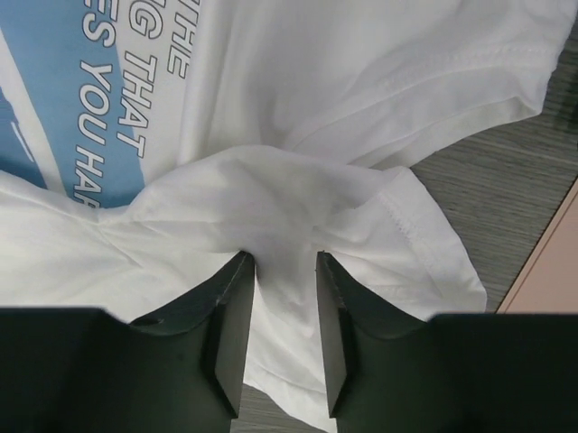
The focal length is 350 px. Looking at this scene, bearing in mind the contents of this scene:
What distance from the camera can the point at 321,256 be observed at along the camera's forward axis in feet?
0.44

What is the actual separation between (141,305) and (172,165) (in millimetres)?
79

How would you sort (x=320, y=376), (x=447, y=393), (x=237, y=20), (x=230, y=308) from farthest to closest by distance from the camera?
(x=320, y=376), (x=237, y=20), (x=230, y=308), (x=447, y=393)

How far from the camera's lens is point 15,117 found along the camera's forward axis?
5.92 inches

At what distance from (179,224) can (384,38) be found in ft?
0.36

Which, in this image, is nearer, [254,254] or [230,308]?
[230,308]

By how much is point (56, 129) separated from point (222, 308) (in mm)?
121

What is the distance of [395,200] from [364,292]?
2.68 inches

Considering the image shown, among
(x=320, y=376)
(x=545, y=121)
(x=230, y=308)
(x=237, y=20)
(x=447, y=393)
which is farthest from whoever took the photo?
(x=320, y=376)

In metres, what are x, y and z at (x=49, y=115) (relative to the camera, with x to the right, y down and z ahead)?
(-0.103, -0.043, 0.150)

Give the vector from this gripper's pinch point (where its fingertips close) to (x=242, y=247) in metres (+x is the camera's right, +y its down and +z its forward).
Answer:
(-0.018, -0.004, 0.003)

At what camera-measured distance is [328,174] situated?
5.50 inches

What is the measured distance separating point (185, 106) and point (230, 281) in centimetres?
7.5

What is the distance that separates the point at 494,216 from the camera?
171 mm

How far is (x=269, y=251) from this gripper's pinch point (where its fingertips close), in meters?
0.008

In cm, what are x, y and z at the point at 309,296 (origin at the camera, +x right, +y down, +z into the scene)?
(0.9, 3.8, 16.6)

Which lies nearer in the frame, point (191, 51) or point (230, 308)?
point (230, 308)

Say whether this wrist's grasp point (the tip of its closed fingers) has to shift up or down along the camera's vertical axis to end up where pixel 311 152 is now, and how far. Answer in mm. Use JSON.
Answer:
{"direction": "up", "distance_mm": 45}

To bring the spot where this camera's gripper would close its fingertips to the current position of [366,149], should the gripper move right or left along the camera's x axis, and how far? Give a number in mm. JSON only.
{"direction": "right", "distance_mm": 34}

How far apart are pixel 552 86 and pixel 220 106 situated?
5.38 inches

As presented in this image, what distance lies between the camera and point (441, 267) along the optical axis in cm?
16.9

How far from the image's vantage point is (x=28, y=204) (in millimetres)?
157

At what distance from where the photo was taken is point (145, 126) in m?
0.15

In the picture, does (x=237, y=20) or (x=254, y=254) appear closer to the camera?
(x=237, y=20)

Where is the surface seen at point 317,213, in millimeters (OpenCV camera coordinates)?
(12, -1, 151)

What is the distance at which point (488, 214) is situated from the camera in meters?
0.17

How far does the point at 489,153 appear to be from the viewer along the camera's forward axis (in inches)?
6.21
